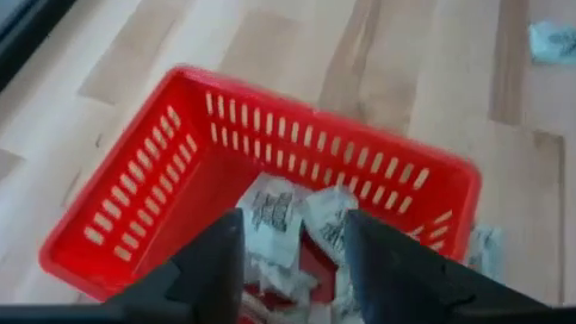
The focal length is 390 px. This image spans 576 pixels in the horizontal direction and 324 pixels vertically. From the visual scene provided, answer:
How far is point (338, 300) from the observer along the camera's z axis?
0.584 ft

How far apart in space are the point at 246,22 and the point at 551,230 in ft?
0.758

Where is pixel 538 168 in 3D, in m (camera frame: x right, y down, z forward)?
(0.141, 0.004, 0.227)

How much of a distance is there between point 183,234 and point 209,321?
0.491 feet

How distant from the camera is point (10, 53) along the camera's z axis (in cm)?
25.6

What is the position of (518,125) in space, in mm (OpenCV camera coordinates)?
(138, -22, 241)

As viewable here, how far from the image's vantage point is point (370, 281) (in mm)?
89

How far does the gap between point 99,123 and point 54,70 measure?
0.208 feet

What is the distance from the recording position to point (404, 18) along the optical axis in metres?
0.283

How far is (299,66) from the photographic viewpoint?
264mm

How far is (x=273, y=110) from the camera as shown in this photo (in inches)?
7.31

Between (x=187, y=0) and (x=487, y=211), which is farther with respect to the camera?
(x=187, y=0)

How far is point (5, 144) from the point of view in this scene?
23.6 centimetres

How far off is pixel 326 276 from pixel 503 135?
0.140 meters

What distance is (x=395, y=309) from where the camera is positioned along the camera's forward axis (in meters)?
0.077

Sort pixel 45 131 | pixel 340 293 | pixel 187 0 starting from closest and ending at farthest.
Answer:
pixel 340 293 → pixel 45 131 → pixel 187 0

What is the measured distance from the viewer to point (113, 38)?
0.278m

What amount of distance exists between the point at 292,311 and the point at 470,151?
14.0 cm

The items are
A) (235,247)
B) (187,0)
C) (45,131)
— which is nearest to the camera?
(235,247)

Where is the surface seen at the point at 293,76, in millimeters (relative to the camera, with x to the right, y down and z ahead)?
(3, -57, 260)

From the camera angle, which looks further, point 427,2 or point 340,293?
point 427,2

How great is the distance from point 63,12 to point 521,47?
1.103ft

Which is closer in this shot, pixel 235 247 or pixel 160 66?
pixel 235 247
